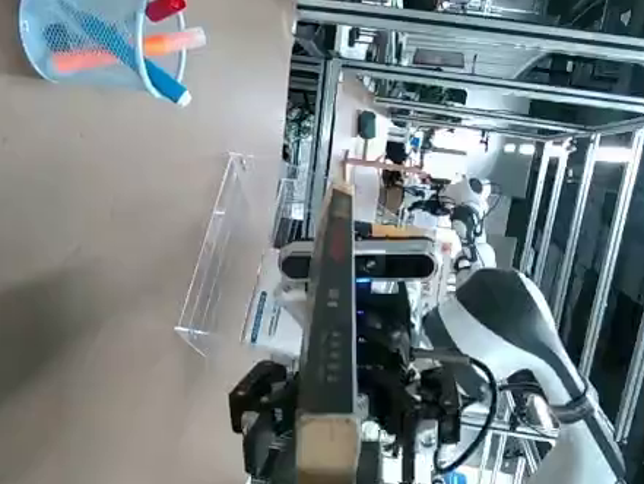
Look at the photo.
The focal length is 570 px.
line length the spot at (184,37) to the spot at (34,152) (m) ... 0.161
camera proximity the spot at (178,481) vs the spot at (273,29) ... spot at (178,481)
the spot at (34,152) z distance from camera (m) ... 0.501
